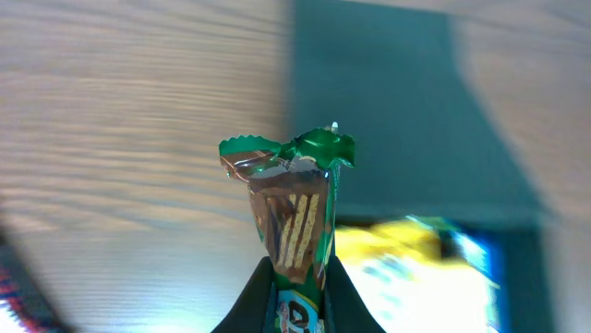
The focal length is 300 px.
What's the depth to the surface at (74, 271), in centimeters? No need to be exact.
Looks like 24 centimeters.
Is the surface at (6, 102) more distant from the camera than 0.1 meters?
Yes.
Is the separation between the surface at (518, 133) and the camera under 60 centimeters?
Yes.
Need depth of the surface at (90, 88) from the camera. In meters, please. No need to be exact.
About 0.28 meters from the camera.
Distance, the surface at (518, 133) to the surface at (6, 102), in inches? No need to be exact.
Around 20 inches, point to point.
